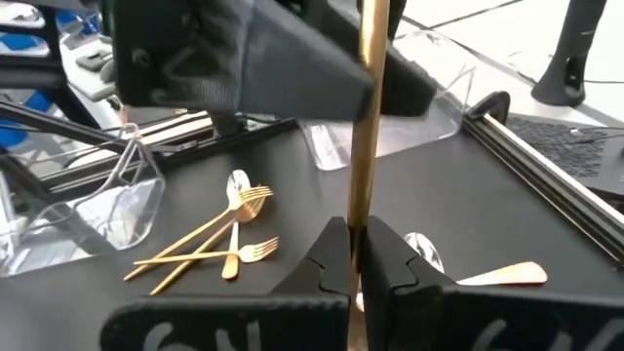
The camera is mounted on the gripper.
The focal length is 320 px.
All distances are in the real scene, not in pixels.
straight-line distance point [523, 60] to point [281, 97] = 2.635 meters.
point [535, 175] distance to camera = 0.381 meters.
depth to point [287, 137] = 0.567 meters.
